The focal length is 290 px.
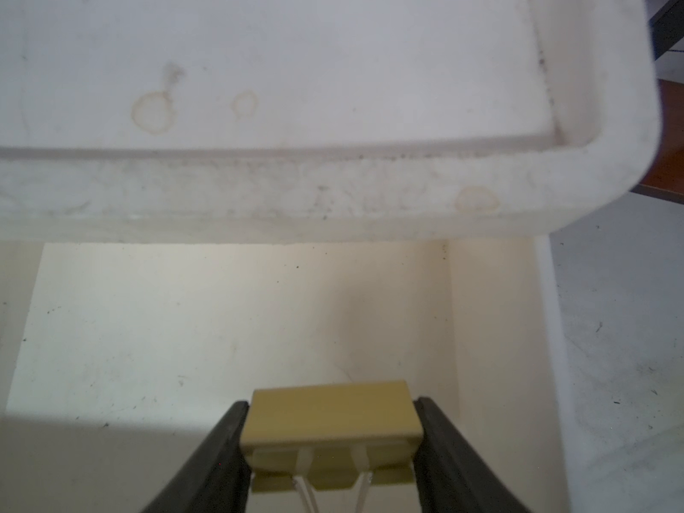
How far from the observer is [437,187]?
2.89 inches

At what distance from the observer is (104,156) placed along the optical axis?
84 millimetres

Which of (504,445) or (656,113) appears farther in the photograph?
(504,445)

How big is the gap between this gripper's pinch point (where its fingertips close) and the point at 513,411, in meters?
0.07

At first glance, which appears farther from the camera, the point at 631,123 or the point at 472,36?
the point at 472,36

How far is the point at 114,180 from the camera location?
0.236ft

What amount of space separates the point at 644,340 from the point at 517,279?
1.100 feet

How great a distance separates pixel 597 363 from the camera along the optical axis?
30.7 cm

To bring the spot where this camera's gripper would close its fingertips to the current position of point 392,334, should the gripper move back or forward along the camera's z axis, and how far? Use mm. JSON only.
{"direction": "forward", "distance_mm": 53}

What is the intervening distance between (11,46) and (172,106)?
0.215 ft

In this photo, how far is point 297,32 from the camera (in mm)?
95

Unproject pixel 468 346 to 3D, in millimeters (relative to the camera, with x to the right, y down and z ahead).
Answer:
(59, 40, 140)

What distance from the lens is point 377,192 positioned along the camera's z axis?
7.3 centimetres

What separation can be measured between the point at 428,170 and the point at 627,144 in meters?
0.05

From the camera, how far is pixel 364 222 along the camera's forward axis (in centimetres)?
7.7

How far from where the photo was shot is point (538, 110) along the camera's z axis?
0.09 meters

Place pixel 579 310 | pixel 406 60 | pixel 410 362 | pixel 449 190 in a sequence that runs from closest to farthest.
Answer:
pixel 449 190 → pixel 406 60 → pixel 410 362 → pixel 579 310

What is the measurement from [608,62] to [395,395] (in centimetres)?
10.1

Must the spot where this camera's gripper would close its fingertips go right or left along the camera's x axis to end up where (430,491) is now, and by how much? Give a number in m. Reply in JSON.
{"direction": "right", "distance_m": 0.028}

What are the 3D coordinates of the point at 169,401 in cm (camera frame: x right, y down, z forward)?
(-8.7, 6.7, 14.2)

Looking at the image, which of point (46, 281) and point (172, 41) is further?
point (46, 281)

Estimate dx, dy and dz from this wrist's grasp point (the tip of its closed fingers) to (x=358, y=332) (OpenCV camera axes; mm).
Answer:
(12, -12, 53)

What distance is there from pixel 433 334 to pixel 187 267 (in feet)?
0.44

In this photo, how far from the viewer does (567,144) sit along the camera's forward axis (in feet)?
0.27

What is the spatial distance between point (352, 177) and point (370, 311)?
91 mm

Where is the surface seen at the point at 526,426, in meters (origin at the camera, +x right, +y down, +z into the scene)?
(0.062, 0.053, 0.101)

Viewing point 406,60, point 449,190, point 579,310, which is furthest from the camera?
point 579,310
